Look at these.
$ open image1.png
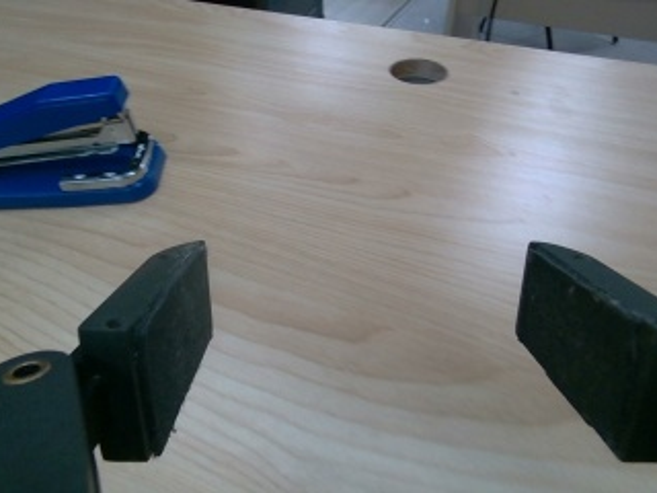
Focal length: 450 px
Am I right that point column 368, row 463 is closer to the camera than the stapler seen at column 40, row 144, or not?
Yes
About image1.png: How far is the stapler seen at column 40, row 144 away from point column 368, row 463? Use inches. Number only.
9.7
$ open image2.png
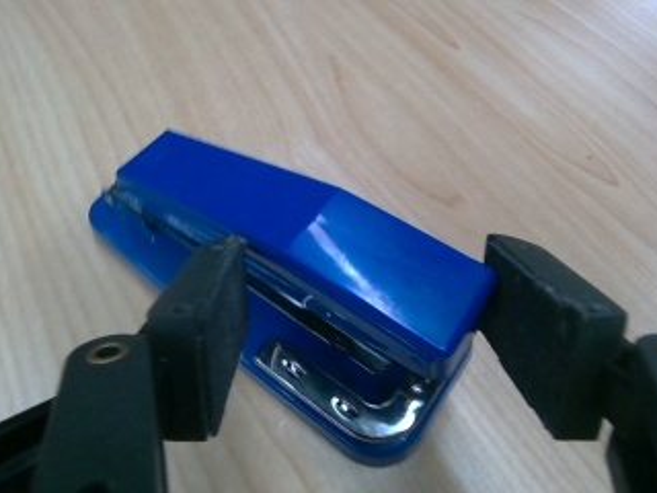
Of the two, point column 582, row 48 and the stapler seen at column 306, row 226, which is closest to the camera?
stapler seen at column 306, row 226
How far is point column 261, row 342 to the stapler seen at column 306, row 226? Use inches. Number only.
1.6
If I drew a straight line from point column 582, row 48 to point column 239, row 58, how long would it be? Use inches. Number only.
6.7
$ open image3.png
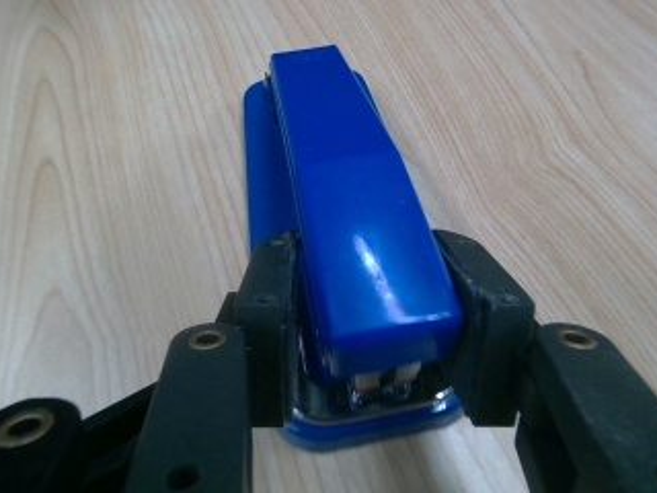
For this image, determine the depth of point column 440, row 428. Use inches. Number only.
4.7
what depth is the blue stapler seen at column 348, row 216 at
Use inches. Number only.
3.6
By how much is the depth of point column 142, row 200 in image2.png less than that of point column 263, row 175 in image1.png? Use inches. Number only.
5.5
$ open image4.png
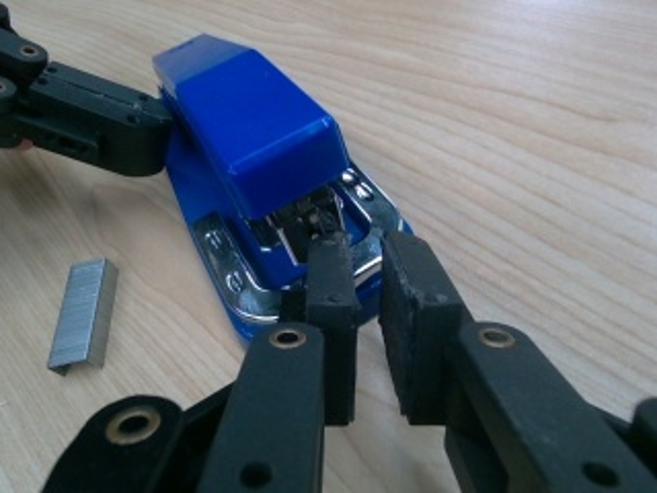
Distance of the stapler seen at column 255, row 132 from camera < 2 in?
No
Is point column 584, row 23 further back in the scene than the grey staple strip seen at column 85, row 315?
Yes
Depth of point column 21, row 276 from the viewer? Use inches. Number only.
6.3
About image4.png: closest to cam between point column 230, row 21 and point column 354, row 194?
point column 354, row 194
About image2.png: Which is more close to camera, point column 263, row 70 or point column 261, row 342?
point column 261, row 342
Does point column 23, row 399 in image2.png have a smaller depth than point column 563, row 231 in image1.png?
Yes
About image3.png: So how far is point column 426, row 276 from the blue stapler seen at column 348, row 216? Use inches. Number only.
0.8
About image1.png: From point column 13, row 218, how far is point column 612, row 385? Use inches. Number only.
11.8
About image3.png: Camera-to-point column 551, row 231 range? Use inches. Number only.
5.9
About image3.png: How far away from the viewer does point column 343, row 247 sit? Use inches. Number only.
3.4
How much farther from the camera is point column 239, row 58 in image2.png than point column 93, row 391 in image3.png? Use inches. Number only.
3.4
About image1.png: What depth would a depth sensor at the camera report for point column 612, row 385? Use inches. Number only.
2.8
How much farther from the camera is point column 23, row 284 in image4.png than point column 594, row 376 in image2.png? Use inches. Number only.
3.4
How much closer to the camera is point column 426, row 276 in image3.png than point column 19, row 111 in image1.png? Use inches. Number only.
6.3
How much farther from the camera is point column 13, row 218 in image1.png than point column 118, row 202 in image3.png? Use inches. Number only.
3.9
